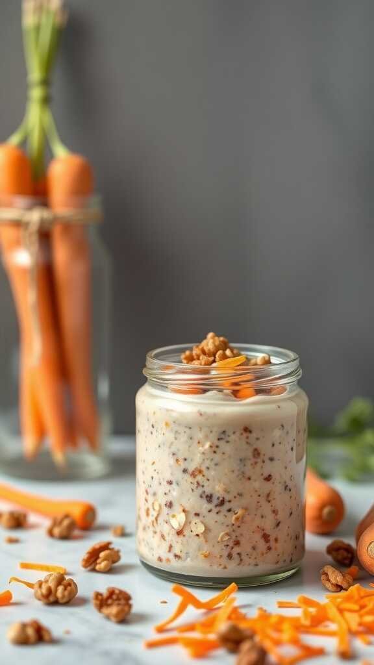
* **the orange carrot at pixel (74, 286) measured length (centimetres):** 16.1
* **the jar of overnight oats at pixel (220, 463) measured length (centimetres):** 10.2
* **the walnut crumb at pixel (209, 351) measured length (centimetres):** 2.4
